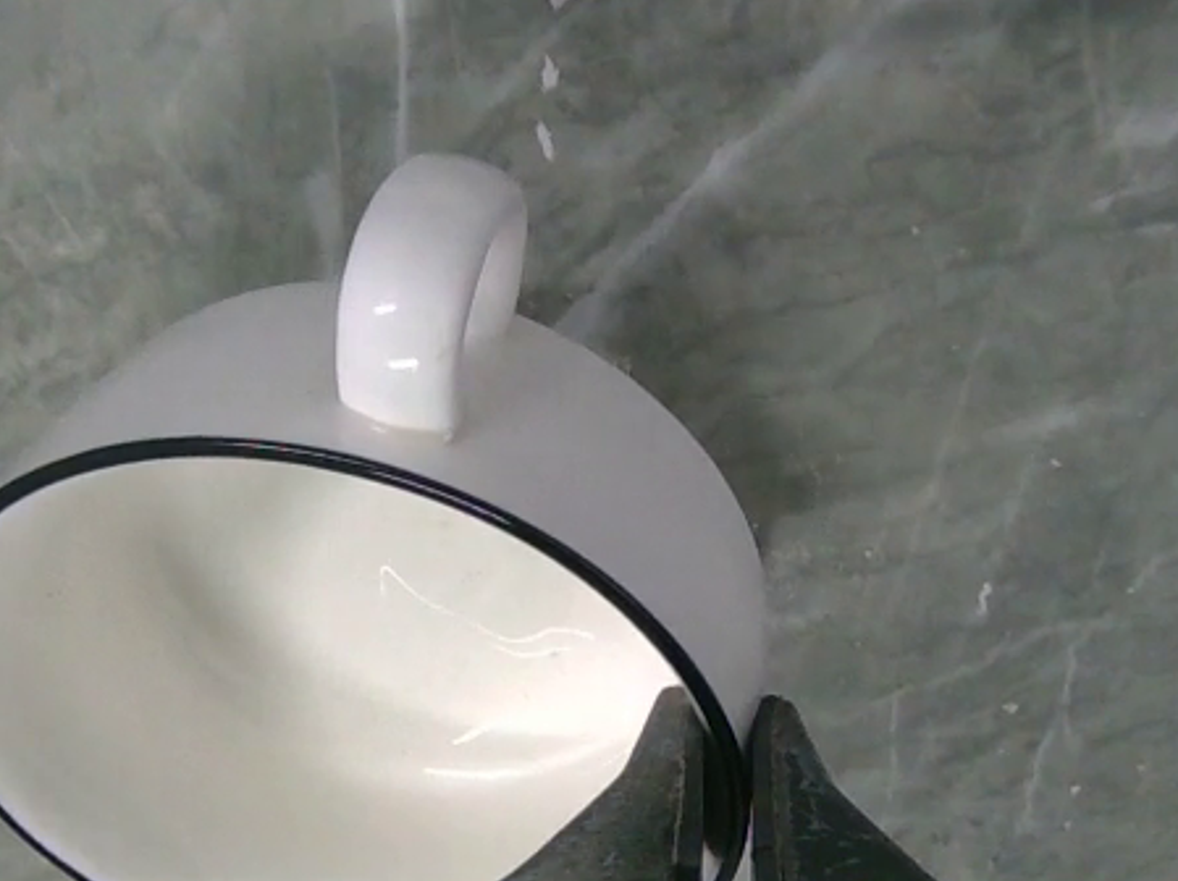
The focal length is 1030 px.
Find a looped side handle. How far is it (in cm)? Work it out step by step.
Pixel: (428, 289)
Opposite edges: (398, 425), (459, 159)
Size in pixels = √((459 - 398)² + (425 - 159)²) = 273 px
Real size ≈ 2.8 cm
Depth = focal length · real size / size in pixels = 1030 · 2.8 / 273 = 10.6 cm
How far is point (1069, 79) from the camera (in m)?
0.145
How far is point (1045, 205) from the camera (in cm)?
15.4
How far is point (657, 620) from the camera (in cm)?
11.5
